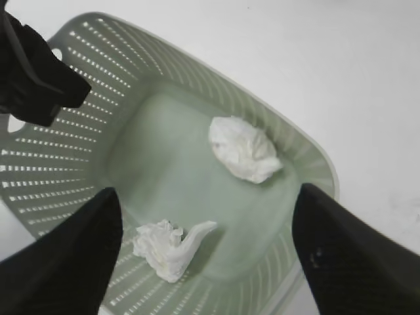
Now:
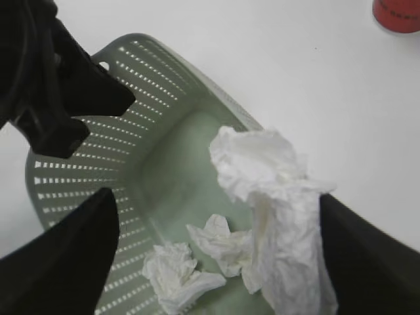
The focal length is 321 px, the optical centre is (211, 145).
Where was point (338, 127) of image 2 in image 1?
[291, 64]
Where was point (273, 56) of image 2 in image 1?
[220, 17]
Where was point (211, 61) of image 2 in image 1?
[162, 33]
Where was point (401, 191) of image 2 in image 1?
[356, 103]
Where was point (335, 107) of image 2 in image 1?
[285, 48]
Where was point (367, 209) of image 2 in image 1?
[332, 125]
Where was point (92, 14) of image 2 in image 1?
[29, 15]
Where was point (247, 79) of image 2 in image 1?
[200, 42]
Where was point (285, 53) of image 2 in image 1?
[229, 12]
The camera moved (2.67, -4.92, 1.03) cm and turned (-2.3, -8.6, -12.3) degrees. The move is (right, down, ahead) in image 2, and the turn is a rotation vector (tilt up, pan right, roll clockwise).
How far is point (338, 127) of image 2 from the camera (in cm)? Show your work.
Same point in image 1: (291, 64)
Lens distortion: small
Without the rotation = (291, 64) rotated by (2.3, 8.6, 12.3) degrees = (364, 71)
Shift in y = 71 - 127 = -56 px
Pixels from centre = 71 - 145 = -74 px
Depth = (focal length * move down - pixels from centre * move ahead) / shift = (321 * (-4.92) - (-74) * 1.03) / (-56) = (-1579.32 - (-76.22)) / (-56) = -1503.1 / (-56) = 26.8 cm
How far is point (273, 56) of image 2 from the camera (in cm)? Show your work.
Same point in image 1: (220, 17)
Lens distortion: small
Without the rotation = (220, 17) rotated by (2.3, 8.6, 12.3) degrees = (299, 9)
Shift in y = 9 - 56 = -47 px
Pixels from centre = 9 - 145 = -136 px
Depth = (focal length * move down - pixels from centre * move ahead) / shift = (321 * (-4.92) - (-136) * 1.03) / (-47) = (-1579.32 - (-140.08)) / (-47) = -1439.24 / (-47) = 30.6 cm
